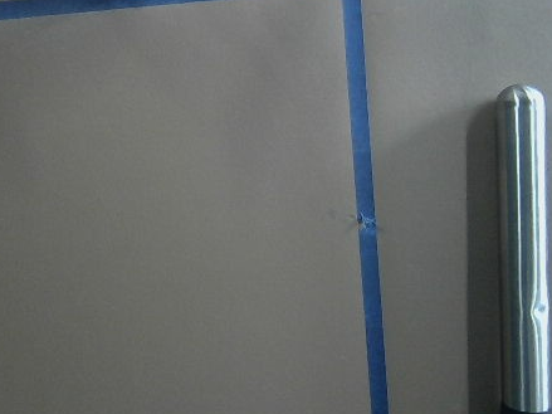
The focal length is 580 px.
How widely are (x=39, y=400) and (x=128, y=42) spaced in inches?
8.31

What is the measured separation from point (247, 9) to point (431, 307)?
0.196 meters

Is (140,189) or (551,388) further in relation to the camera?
(551,388)

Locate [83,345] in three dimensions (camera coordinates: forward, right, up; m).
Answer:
(0.334, -0.110, -0.079)

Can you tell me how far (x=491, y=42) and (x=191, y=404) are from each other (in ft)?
0.862

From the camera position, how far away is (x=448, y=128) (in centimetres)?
32.5

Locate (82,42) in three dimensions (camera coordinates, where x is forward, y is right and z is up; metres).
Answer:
(0.310, -0.106, 0.090)

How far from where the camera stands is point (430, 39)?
31.8cm

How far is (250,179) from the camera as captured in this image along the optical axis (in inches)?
12.80

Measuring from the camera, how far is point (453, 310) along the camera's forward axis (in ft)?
1.115

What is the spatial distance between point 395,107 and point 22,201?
21.4 cm

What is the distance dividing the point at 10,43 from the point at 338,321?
239 mm

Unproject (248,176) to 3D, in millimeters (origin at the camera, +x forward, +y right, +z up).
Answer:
(325, -15, 17)

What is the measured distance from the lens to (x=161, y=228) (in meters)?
0.327

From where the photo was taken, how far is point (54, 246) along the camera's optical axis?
0.326m

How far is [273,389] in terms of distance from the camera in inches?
13.48

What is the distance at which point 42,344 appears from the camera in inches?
13.12

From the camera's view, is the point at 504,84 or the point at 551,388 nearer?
the point at 504,84

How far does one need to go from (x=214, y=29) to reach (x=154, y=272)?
13.9 cm

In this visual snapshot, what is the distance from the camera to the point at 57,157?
1.046 feet
